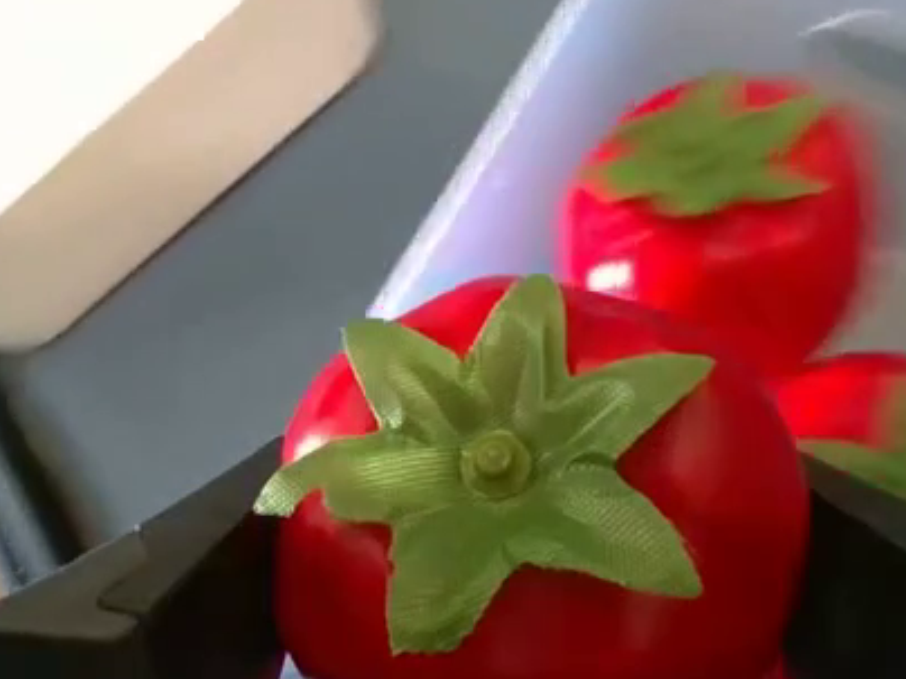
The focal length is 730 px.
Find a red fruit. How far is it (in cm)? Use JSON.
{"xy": [593, 659], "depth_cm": 6.8}
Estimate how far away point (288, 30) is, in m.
0.22
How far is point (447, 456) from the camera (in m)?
0.07
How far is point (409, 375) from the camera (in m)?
0.07
